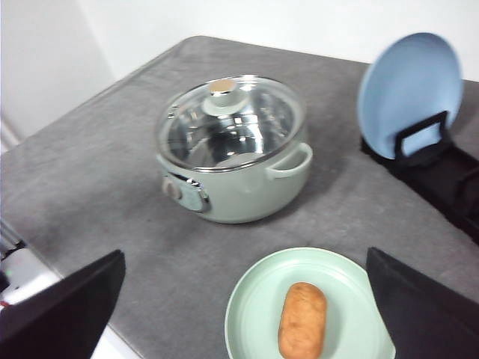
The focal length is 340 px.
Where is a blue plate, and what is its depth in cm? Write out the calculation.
Location: (413, 82)
Edge pixels: (359, 120), (458, 63)
Span in pixels = √((458 − 359)² + (120 − 63)²) = 114 px
Real span ≈ 19.3 cm
Distance = focal length × real span / span in pixels = 340 × 19.3 / 114 = 57.6 cm
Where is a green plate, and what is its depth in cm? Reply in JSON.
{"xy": [356, 333], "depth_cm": 40.6}
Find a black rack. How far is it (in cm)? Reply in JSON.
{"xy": [441, 172], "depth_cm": 55.5}
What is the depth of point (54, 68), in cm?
146.8
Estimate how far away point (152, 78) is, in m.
0.972
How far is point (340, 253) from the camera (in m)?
0.490
